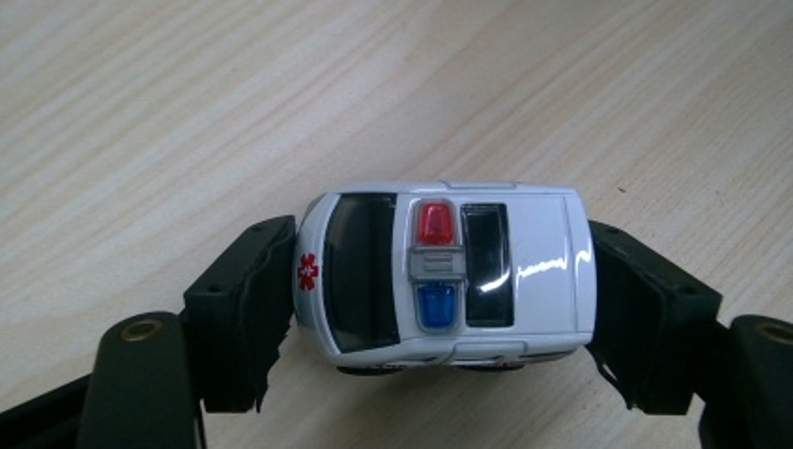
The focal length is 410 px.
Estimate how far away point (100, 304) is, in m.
0.113
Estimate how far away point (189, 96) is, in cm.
13.0
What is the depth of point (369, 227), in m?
0.073
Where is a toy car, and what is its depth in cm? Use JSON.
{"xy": [444, 266], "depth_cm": 6.5}
